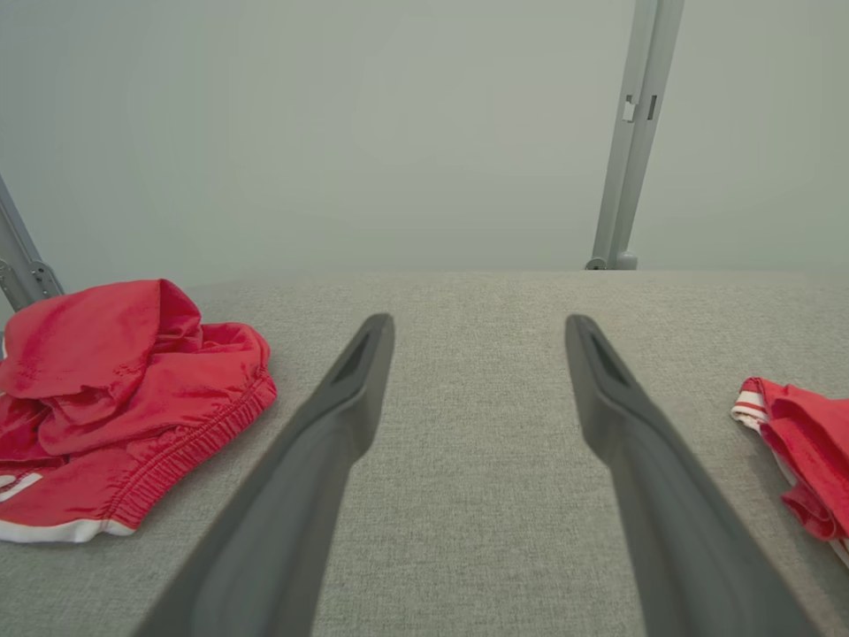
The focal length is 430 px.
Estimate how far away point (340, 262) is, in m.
0.747
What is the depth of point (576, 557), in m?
0.200
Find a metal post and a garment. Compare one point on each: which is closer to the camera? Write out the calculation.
Metal post: at (613, 204), depth ≈ 71.4 cm
Garment: at (126, 387), depth ≈ 23.0 cm
Depths: 23.0 < 71.4
Closer to the camera: garment
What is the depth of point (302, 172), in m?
0.667
